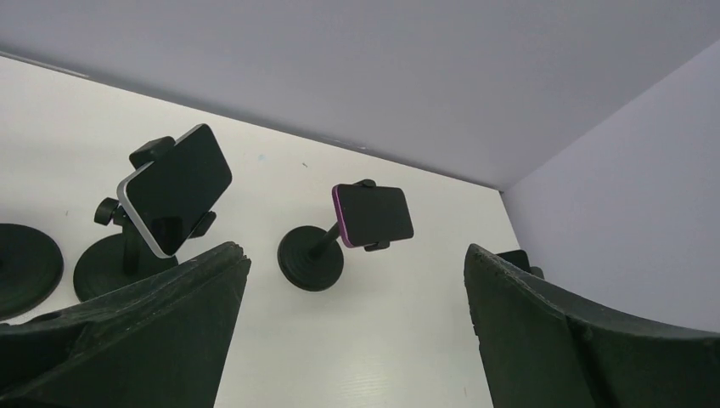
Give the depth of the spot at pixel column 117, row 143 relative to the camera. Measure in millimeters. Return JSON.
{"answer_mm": 550}
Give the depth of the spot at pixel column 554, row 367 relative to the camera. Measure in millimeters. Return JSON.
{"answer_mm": 76}
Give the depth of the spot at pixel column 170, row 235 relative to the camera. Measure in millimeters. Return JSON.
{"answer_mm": 304}
